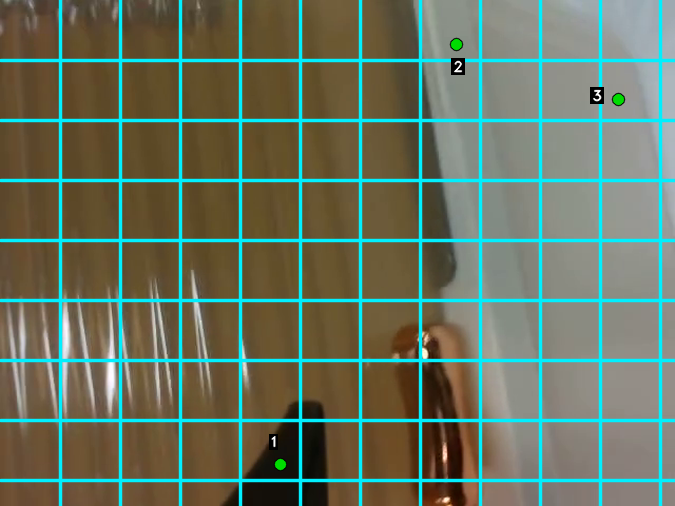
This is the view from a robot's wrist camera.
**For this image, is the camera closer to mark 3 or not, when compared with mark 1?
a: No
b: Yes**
a

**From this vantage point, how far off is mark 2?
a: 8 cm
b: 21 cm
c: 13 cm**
b

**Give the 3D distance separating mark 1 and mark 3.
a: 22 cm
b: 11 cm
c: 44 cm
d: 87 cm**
a

